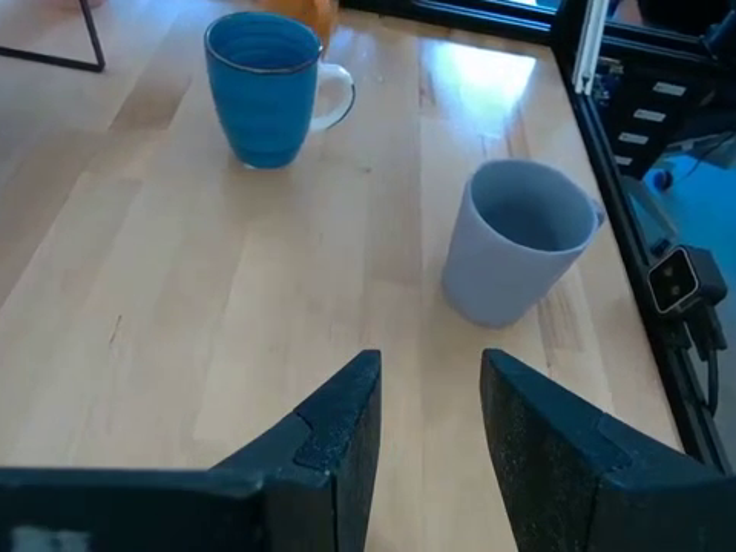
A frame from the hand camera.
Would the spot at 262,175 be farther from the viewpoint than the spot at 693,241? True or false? False
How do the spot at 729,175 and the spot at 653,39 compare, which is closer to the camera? It's the spot at 653,39.
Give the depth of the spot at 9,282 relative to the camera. Close to 34 cm.
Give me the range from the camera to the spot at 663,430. The depth is 35 cm.
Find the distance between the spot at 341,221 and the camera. The depth is 43 cm.
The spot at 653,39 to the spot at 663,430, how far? It comes to 62 cm.
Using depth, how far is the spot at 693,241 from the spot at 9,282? It's about 217 cm.
